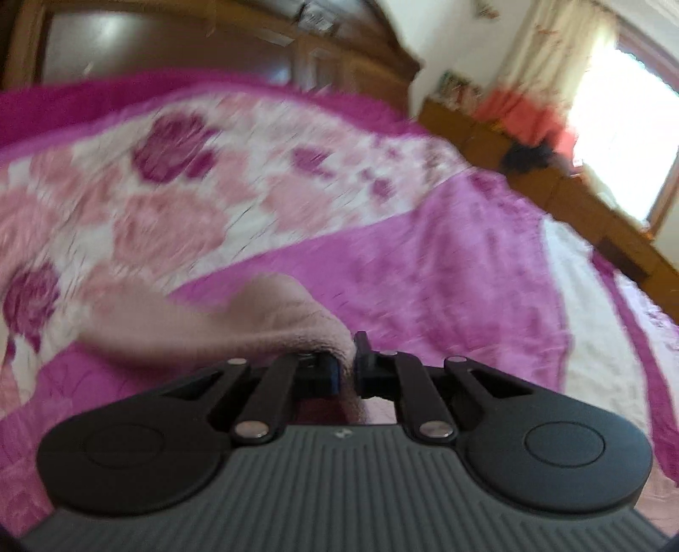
depth from camera for the dark wooden headboard seen at (169, 38)
[centimeters] ~42.8cm
I'd like the distance from the camera to the point at (85, 342). [centimeters] ~16.4cm
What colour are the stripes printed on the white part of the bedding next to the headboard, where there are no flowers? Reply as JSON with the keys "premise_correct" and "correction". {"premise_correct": false, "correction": "The white part of the bedding near the headboard is printed with pink and purple flowers, not stripes."}
Which object, the point at (533, 99) or the point at (353, 39), has more distance to the camera? the point at (533, 99)
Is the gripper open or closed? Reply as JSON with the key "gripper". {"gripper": "closed"}
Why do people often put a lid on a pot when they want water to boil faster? The lid keeps heat and steam in, so the water warms up more quickly.
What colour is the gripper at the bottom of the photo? Black and dark grey
What's the depth of the point at (394, 198) in this frame? [centimeters] ~61.1cm
